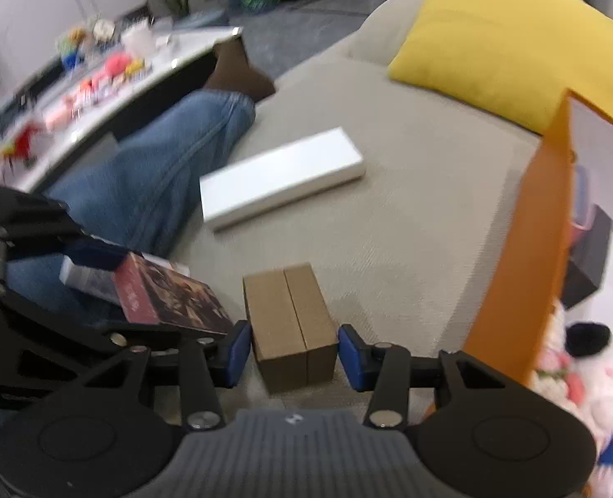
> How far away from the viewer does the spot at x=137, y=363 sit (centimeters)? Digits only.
7
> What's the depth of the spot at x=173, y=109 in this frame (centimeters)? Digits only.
34
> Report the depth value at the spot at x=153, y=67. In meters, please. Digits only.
0.65
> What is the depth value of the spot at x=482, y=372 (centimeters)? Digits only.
7
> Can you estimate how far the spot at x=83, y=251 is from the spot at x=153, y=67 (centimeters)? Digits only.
75
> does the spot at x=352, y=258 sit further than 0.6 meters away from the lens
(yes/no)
no
